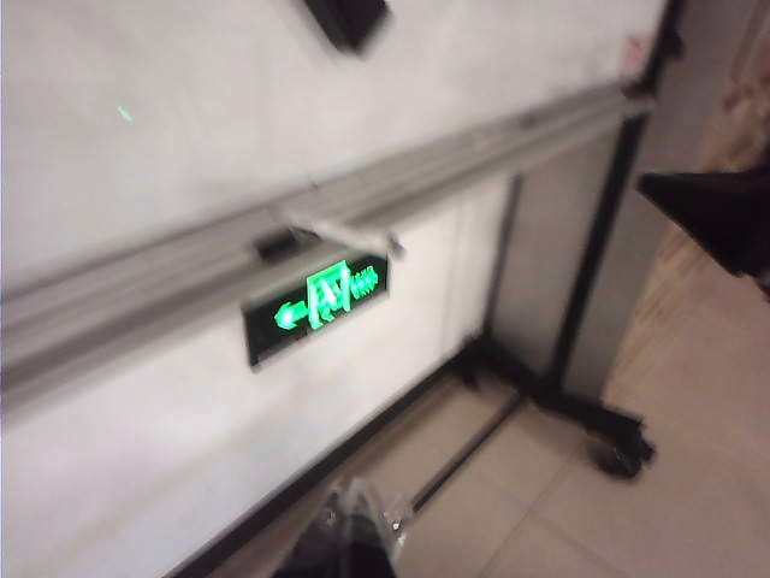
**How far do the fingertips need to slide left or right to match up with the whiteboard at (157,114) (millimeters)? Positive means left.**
+154

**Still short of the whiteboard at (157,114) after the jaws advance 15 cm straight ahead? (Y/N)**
Y

